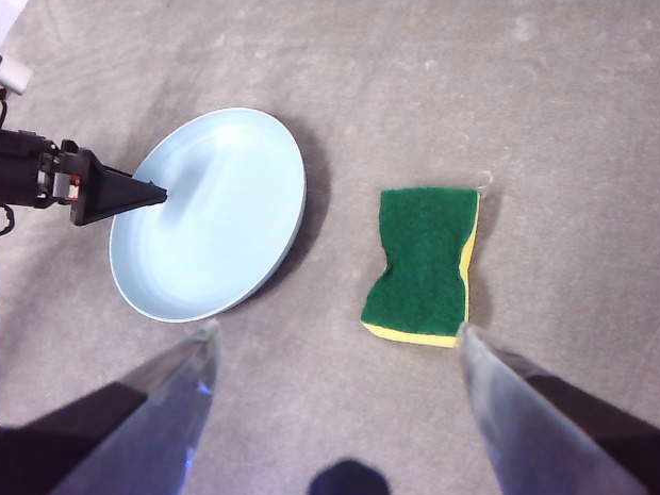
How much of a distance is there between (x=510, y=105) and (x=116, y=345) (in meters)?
0.39

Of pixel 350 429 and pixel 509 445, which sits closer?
pixel 509 445

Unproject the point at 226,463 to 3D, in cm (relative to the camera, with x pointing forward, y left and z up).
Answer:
(35.1, 7.5, -15.6)

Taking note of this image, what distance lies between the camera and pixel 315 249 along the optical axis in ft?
1.26

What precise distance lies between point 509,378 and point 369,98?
35.3 centimetres

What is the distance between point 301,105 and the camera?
44.8 cm

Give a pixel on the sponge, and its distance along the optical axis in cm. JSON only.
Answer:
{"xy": [425, 263], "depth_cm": 30.5}

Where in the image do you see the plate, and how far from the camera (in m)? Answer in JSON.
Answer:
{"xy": [221, 219], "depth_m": 0.428}

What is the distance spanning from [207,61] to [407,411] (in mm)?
423

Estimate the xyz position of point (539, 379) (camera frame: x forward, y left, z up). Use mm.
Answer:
(98, -43, -27)

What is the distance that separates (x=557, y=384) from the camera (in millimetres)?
96

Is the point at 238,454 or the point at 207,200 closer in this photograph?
the point at 238,454

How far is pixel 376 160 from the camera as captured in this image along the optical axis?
0.39 meters

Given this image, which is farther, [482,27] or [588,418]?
[482,27]

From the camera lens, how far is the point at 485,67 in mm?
379

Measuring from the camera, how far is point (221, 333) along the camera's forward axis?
39.3 cm

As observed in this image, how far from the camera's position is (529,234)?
31.9 centimetres

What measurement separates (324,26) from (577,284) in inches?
13.42

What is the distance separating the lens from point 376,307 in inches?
12.24
